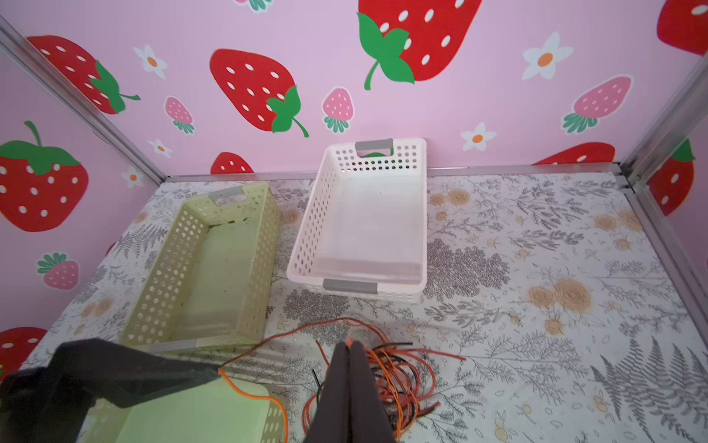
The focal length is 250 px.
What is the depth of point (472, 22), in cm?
35.8
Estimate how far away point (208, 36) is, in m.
0.451
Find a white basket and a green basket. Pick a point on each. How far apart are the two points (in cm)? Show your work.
White basket: at (360, 251), depth ≈ 46.7 cm
Green basket: at (202, 302), depth ≈ 48.5 cm
Difference in the image plane ≈ 32.1 cm
Depth difference = 48.5 − 46.7 = 1.8 cm
Distance = √(difference in the image plane² + depth difference²) = √(32.1² + 1.8²) = 32.2 cm
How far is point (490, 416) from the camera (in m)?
0.299
